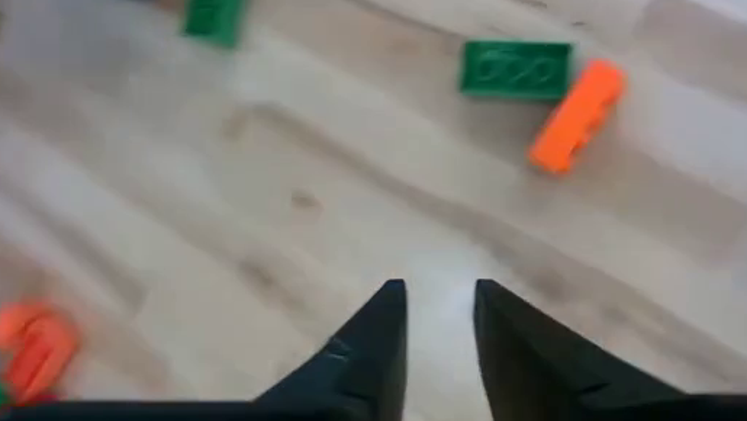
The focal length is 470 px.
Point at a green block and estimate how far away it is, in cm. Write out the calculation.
Location: (512, 68)
Edge pixels: (464, 67), (568, 72)
Apparent size = √((568 - 464)² + (72 - 67)²) = 104 px
Actual size ≈ 6.1 cm
Depth = focal length · actual size / apparent size = 470 · 6.1 / 104 = 27.6 cm
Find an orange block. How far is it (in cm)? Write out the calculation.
Location: (579, 115)
Edge pixels: (542, 167), (614, 67)
Apparent size = √((614 - 542)² + (167 - 67)²) = 123 px
Actual size ≈ 6.5 cm
Depth = focal length · actual size / apparent size = 470 · 6.5 / 123 = 24.8 cm
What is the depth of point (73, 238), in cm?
39.9
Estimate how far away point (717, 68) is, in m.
0.27
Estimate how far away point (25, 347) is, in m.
0.39
